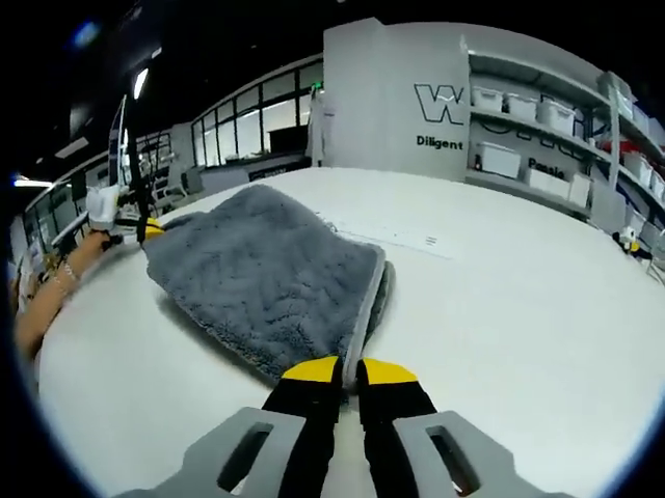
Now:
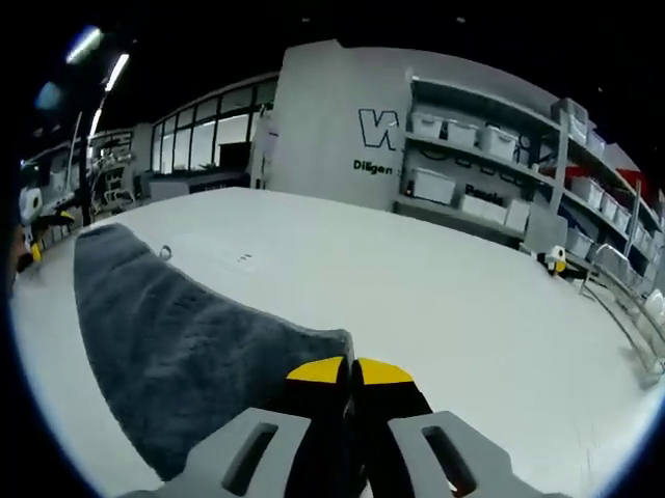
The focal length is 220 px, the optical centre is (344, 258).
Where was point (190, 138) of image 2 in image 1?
[234, 130]
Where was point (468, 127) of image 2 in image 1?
[528, 100]
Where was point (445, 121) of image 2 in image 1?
[505, 95]
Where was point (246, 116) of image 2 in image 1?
[293, 101]
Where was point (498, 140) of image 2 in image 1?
[557, 114]
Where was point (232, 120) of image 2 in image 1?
[277, 107]
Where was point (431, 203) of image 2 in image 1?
[500, 177]
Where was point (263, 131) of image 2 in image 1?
[318, 112]
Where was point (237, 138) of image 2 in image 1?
[286, 123]
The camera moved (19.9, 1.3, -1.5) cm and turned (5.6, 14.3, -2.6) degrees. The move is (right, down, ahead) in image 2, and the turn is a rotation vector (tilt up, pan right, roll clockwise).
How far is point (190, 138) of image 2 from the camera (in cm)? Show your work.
Match in image 1: (234, 130)
Lens distortion: too large to triangulate
Depth ≈ 351.4 cm
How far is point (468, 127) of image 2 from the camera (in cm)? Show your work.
Match in image 1: (528, 100)
Lens distortion: too large to triangulate
Depth ≈ 143.7 cm
